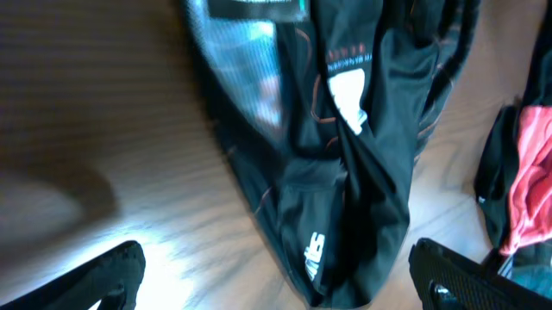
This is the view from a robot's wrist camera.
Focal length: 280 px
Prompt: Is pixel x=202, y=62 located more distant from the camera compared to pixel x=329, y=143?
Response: nope

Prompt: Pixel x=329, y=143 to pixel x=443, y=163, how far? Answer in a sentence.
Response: A string stretched from pixel x=329, y=143 to pixel x=443, y=163 would measure 0.204 m.

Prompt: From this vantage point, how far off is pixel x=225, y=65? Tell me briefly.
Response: Pixel x=225, y=65 appears at a camera distance of 0.122 m.

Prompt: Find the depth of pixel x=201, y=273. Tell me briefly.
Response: The photo places pixel x=201, y=273 at a depth of 0.134 m.

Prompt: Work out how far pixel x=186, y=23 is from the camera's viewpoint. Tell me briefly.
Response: Along the camera's viewing axis, pixel x=186, y=23 is 0.116 m out.

